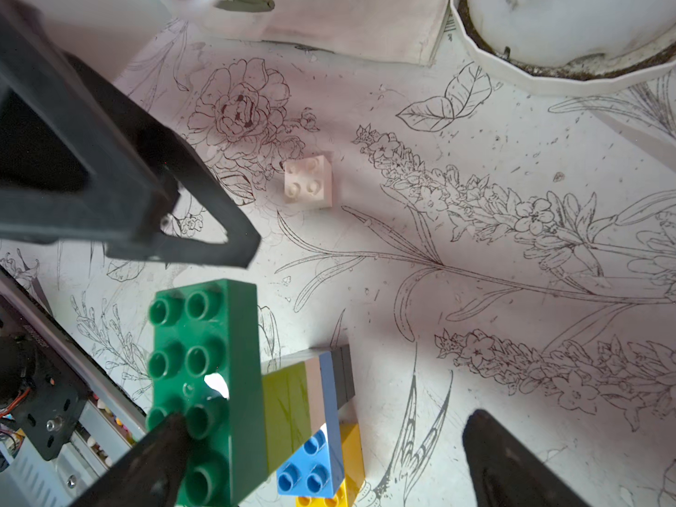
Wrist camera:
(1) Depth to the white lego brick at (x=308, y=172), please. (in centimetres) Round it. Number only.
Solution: 23
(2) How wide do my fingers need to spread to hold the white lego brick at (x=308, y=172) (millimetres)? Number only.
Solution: 36
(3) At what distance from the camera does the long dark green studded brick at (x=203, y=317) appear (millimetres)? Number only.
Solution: 85
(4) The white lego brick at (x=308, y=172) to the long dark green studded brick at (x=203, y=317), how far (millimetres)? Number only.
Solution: 164
